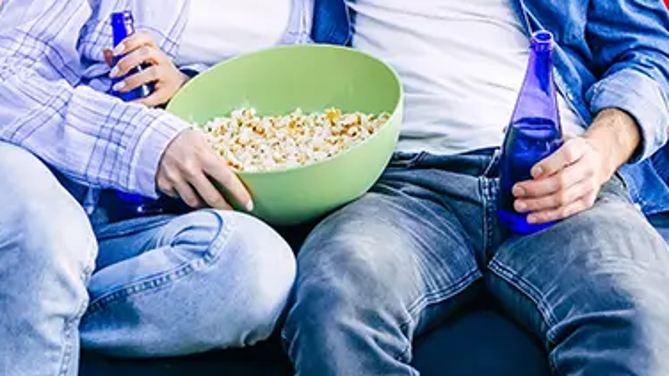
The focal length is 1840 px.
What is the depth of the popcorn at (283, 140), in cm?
207.8
